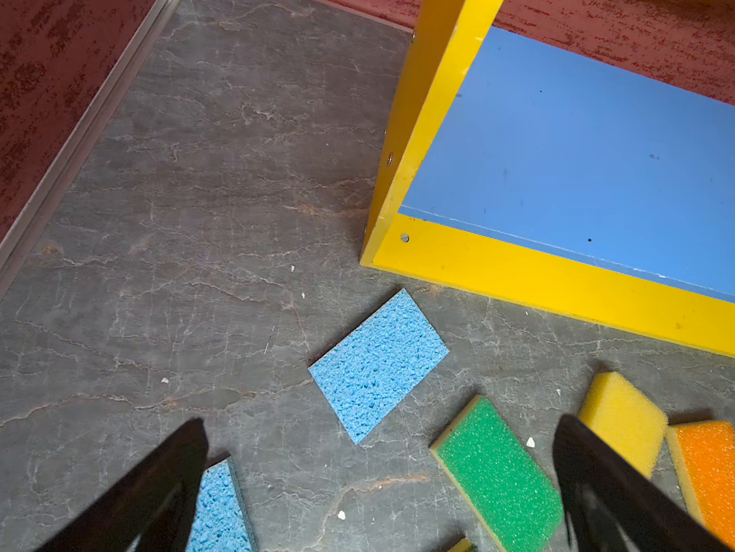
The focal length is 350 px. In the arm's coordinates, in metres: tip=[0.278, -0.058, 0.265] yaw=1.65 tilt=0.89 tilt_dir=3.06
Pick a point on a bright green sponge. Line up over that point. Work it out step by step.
Bright green sponge: at (507, 490)
Spot straight below the gripper: (330, 409)
Gap right in the image ≈ 0.159 m
Gap up in the image ≈ -0.063 m
Image right, in the arm's axes = (cos(yaw), sin(yaw)) = (cos(1.65), sin(1.65)) = (-0.079, 0.997)
Image up, in the arm's axes = (-sin(yaw), cos(yaw)) = (-0.997, -0.079)
Move = gap right × image right + gap up × image up = 0.159 × (-0.079, 0.997) + (-0.063) × (-0.997, -0.079) = (0.050, 0.164) m
Goal = tip + move = (0.278, -0.058) + (0.050, 0.164) = (0.328, 0.106) m
Distance to move = √(0.050² + 0.164²) = 0.171 m
Lined up before the move (within 0.02 m)? 0.171 ≥ 0.02, so no
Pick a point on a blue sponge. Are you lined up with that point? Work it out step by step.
Blue sponge: at (371, 370)
Spot straight below the gripper: (330, 409)
Gap right in the image ≈ 0.037 m
Gap up in the image ≈ 0.031 m
Image right, in the arm's axes = (cos(yaw), sin(yaw)) = (cos(1.65), sin(1.65)) = (-0.079, 0.997)
Image up, in the arm's axes = (-sin(yaw), cos(yaw)) = (-0.997, -0.079)
Move = gap right × image right + gap up × image up = 0.037 × (-0.079, 0.997) + 0.031 × (-0.997, -0.079) = (-0.034, 0.034) m
Goal = tip + move = (0.278, -0.058) + (-0.034, 0.034) = (0.244, -0.024) m
Distance to move = √((-0.034)² + 0.034²) = 0.048 m
Lined up (within 0.02 m)? 0.048 ≥ 0.02, so no
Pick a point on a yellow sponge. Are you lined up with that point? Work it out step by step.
Yellow sponge: at (621, 415)
Spot straight below the gripper: (330, 409)
Gap right in the image ≈ 0.288 m
Gap up in the image ≈ -0.009 m
Image right, in the arm's axes = (cos(yaw), sin(yaw)) = (cos(1.65), sin(1.65)) = (-0.079, 0.997)
Image up, in the arm's axes = (-sin(yaw), cos(yaw)) = (-0.997, -0.079)
Move = gap right × image right + gap up × image up = 0.288 × (-0.079, 0.997) + (-0.009) × (-0.997, -0.079) = (-0.014, 0.288) m
Goal = tip + move = (0.278, -0.058) + (-0.014, 0.288) = (0.264, 0.230) m
Distance to move = √((-0.014)² + 0.288²) = 0.288 m
Lined up (within 0.02 m)? 0.288 ≥ 0.02, so no
